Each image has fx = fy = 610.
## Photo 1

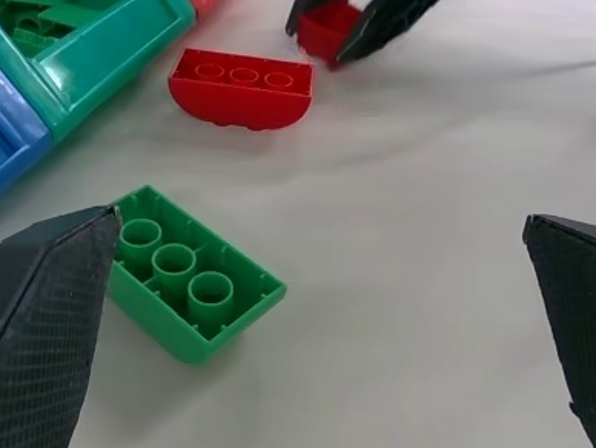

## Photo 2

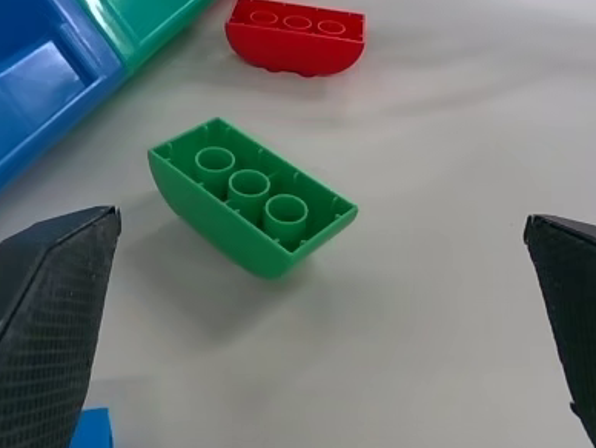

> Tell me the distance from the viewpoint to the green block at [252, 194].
approximately 19.2 centimeters
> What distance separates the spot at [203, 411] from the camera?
approximately 16.0 centimeters
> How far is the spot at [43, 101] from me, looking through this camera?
approximately 18.4 centimeters
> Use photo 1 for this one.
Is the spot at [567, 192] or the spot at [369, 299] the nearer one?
the spot at [369, 299]
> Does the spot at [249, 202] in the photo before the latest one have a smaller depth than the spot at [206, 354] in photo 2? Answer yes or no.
no
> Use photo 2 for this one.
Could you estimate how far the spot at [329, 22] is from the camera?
approximately 27.6 centimeters
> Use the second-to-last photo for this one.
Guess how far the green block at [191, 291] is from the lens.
approximately 17.2 centimeters
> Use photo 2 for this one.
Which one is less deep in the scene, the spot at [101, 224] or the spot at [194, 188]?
the spot at [101, 224]
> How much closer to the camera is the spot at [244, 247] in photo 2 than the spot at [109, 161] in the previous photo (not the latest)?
6.9 centimeters
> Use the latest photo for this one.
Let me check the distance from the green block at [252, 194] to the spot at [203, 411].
approximately 6.7 centimeters
